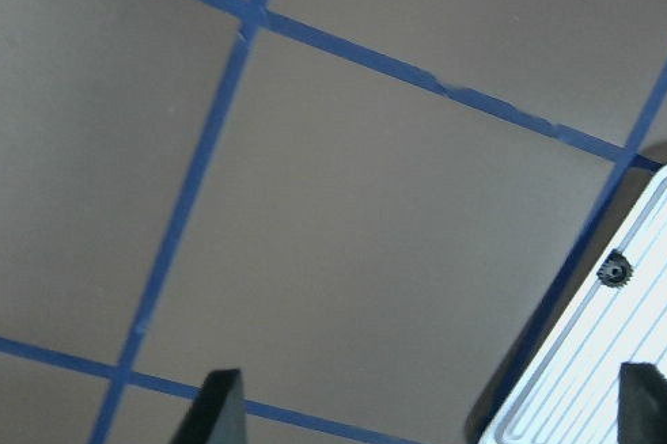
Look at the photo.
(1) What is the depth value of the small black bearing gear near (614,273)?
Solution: Estimated at 39.0 centimeters.
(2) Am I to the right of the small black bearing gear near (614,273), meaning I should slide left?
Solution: No
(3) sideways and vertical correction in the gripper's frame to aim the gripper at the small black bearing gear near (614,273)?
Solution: Go 13.2 centimeters right and 4.1 centimeters down.
